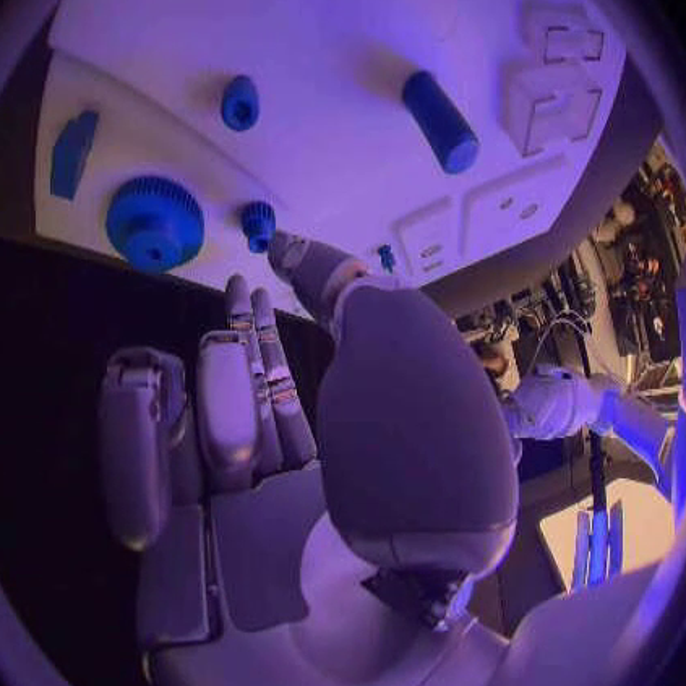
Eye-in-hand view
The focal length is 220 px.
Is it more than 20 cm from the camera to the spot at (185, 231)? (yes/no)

No.

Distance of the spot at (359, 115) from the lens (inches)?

Roughly 3.1 in.

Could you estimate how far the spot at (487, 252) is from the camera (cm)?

Around 25.7 cm.

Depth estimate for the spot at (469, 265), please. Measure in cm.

The camera is 28.9 cm from the spot at (469, 265).

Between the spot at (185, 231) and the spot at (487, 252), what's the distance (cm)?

33.3 cm

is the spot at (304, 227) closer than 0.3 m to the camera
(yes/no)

Yes.

